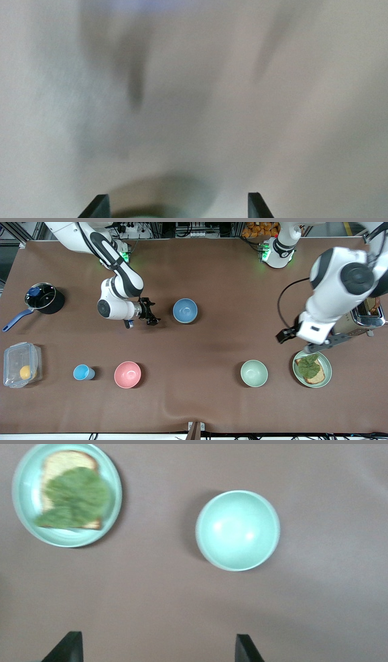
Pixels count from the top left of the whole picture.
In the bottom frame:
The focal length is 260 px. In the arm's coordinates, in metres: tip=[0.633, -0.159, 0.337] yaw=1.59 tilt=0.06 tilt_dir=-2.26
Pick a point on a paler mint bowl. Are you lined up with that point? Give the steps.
Paler mint bowl: at (237, 529)
Spot straight below the gripper: (178, 572)
Gap right in the picture ≈ 0.112 m
Gap up in the picture ≈ 0.080 m
Picture right, in the arm's axes = (cos(yaw), sin(yaw)) = (cos(1.59), sin(1.59)) = (-0.019, 1.000)
Picture up, in the arm's axes = (-sin(yaw), cos(yaw)) = (-1.000, -0.019)
Move = gap right × picture right + gap up × picture up = 0.112 × (-0.019, 1.000) + 0.080 × (-1.000, -0.019) = (-0.082, 0.110) m
New position = tip + move = (0.633, -0.159) + (-0.082, 0.110) = (0.551, -0.049) m
Length of the move = √((-0.082)² + 0.110²) = 0.137 m
Lined up (within 0.02 m)? 0.137 ≥ 0.02, so no
